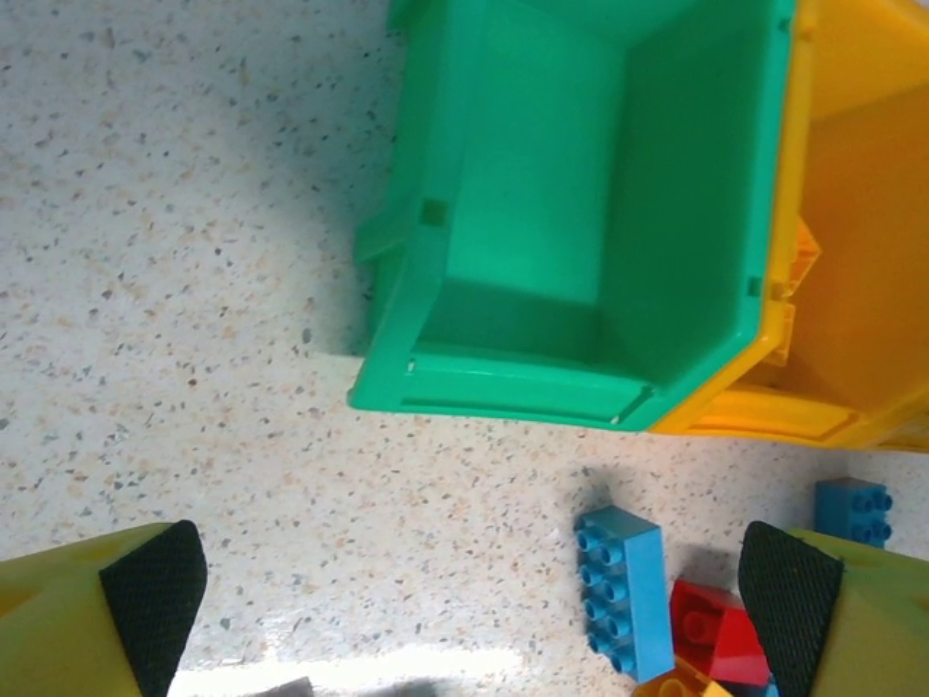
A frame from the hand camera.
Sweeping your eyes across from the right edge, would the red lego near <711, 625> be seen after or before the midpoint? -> before
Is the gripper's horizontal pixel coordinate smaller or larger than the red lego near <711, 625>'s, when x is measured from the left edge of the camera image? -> smaller
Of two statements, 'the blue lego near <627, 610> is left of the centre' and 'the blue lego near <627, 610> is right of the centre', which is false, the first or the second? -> the first
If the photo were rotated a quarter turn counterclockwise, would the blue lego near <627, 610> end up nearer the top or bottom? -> top
